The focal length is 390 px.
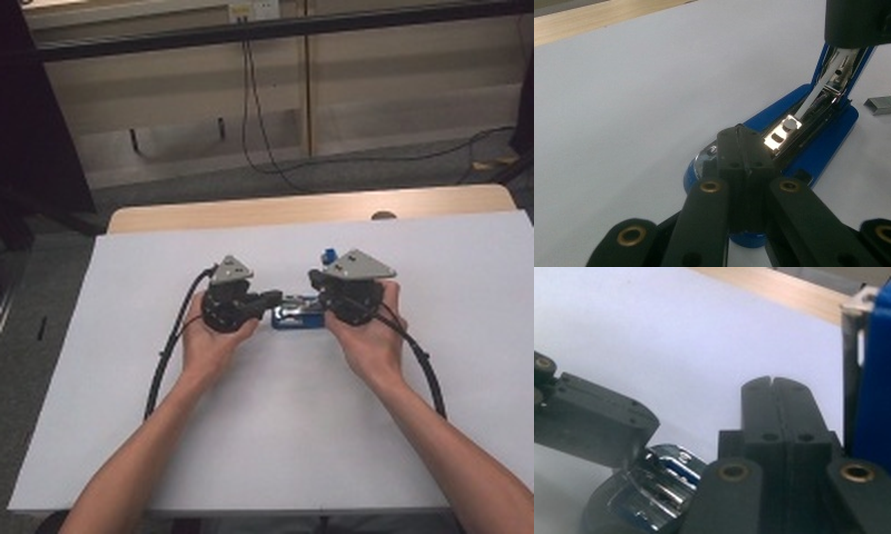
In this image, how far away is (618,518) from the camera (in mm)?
155

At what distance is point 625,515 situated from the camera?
155mm

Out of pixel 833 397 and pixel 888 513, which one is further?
pixel 833 397

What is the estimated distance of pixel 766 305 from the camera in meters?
0.317

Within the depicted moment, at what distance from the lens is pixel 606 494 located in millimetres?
162

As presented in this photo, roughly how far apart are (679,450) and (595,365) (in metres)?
0.104

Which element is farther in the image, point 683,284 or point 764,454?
point 683,284

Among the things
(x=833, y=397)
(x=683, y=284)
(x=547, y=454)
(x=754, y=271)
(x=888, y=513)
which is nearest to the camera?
(x=888, y=513)

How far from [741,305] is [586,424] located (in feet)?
0.684

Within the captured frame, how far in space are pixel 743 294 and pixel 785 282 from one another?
9.0cm

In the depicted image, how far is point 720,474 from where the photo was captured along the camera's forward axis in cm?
6.9

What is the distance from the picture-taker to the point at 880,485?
0.063 meters

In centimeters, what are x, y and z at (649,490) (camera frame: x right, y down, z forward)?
(-2.4, 3.5, 15.5)

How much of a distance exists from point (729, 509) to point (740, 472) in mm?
12

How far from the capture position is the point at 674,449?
17.9 cm

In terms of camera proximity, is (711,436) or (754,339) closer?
(711,436)

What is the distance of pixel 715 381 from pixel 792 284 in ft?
0.676

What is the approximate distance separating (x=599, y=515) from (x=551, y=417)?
0.151 feet

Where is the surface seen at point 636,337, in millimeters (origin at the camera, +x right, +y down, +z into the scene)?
(-53, -45, 276)

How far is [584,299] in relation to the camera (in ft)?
1.025

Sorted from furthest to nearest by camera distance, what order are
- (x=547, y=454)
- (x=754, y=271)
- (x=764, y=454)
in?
1. (x=754, y=271)
2. (x=547, y=454)
3. (x=764, y=454)

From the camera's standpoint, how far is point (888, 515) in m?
0.056

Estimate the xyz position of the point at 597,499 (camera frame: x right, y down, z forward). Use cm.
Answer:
(-4.6, 4.0, 16.1)
